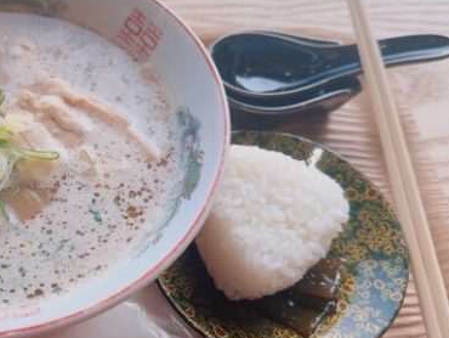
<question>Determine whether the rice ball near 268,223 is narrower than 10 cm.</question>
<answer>yes</answer>
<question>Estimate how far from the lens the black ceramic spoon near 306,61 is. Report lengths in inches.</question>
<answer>20.8 in</answer>
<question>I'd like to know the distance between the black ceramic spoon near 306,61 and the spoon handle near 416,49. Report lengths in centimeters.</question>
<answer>5.8 cm</answer>
